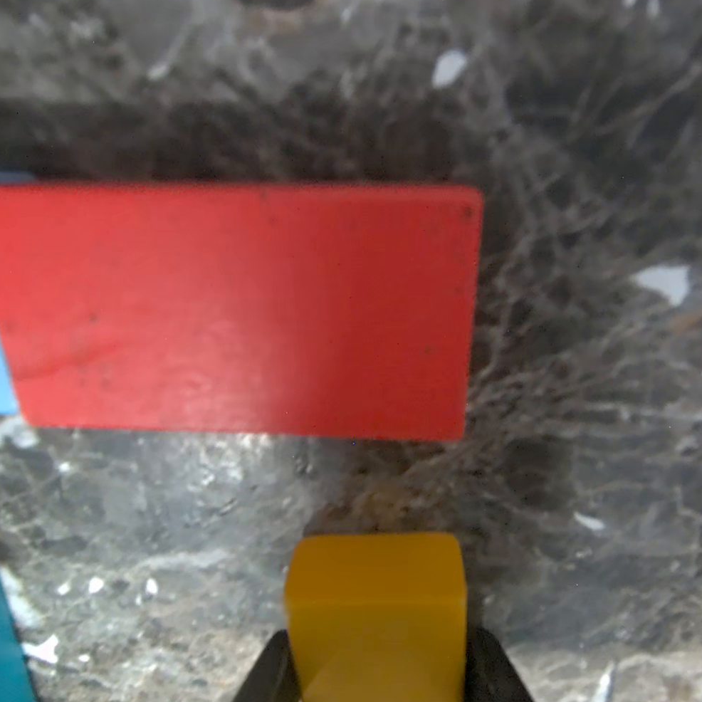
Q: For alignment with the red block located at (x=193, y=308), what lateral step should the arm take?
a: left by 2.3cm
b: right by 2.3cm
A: a
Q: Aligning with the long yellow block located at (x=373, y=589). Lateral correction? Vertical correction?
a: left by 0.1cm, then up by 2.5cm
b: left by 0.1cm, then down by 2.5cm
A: a
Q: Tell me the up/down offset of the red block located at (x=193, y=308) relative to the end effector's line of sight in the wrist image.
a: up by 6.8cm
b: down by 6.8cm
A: a
